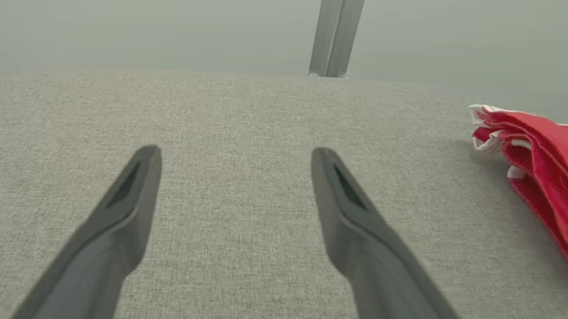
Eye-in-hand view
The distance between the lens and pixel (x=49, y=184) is 24.3 cm.
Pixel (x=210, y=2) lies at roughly 66.0 cm from the camera.
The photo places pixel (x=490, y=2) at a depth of 72.5 cm.
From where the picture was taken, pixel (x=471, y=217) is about 27.4 cm away.
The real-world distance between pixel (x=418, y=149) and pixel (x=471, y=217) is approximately 7.8 cm.
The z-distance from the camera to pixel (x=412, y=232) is 25.6 cm.
